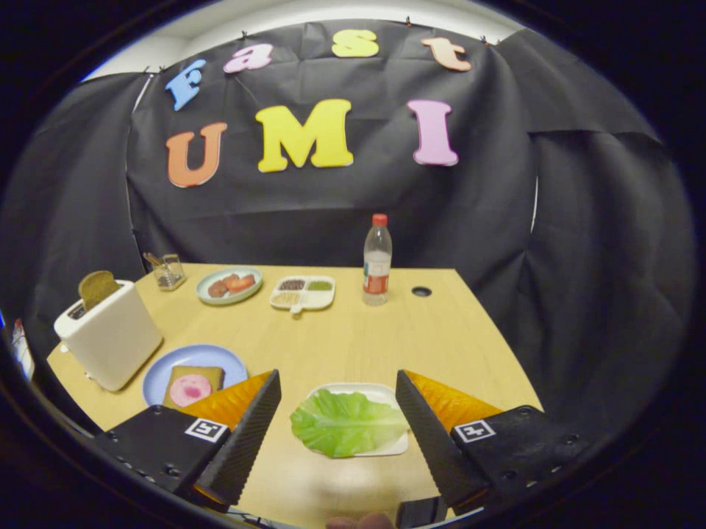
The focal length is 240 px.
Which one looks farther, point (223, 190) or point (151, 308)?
point (223, 190)

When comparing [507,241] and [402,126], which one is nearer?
[402,126]

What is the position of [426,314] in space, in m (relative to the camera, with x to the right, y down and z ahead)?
(0.168, 0.128, 0.508)

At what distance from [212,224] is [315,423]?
2.945 feet

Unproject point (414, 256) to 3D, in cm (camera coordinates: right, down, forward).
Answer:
(23.3, -3.7, 88.0)

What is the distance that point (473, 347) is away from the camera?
0.392m

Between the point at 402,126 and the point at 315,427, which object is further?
the point at 402,126

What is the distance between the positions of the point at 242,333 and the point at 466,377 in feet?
1.457

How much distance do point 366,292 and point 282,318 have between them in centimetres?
20.4

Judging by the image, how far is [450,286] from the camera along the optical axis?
2.080 feet

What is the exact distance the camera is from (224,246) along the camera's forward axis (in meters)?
0.863

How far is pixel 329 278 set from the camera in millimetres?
646

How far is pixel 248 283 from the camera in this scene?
61.0 cm

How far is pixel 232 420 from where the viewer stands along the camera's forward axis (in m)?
0.071

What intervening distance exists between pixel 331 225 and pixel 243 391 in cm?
77.1

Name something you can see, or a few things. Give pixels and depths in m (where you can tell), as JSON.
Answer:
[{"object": "small clear holder", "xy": [167, 270]}, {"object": "white toaster", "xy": [110, 342]}, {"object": "small white tray", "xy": [399, 447]}, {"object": "blue plate", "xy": [158, 375]}, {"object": "water bottle", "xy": [376, 261]}, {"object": "lettuce leaf", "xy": [346, 425], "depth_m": 0.220}]

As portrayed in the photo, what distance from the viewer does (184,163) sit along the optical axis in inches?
28.10

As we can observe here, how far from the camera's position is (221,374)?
30.5 centimetres
